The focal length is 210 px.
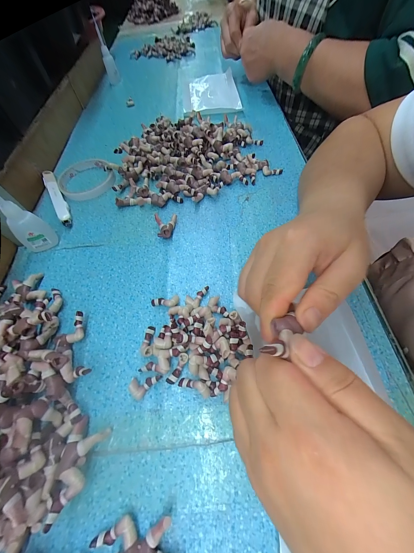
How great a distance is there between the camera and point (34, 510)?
0.465 ft

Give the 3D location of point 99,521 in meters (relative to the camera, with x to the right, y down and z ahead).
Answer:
(-0.075, 0.170, 0.153)

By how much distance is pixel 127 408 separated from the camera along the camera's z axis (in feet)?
0.606

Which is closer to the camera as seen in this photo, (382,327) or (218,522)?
(218,522)

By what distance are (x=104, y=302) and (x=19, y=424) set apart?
0.367ft

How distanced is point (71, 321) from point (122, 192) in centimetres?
19.9

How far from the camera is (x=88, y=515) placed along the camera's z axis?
155mm

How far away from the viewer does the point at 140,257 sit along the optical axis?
25.9cm

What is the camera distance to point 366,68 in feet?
0.885

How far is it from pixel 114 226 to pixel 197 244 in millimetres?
120

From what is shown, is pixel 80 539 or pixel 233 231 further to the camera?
pixel 233 231

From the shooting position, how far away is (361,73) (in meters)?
0.289

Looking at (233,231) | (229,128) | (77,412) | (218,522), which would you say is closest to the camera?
(218,522)

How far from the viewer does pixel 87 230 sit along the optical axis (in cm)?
28.6

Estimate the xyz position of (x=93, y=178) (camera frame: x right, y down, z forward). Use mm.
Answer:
(-183, -160, 342)

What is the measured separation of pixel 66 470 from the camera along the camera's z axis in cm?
15.1

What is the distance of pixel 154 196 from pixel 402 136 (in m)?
0.289

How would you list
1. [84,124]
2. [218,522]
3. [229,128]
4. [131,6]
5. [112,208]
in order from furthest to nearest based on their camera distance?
[131,6], [84,124], [229,128], [112,208], [218,522]

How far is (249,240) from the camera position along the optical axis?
0.848ft

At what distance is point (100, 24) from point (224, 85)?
17.02 inches

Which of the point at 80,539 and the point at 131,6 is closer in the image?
the point at 80,539

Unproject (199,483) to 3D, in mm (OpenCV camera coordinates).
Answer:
(-5, 150, 158)

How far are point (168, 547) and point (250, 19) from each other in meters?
0.724
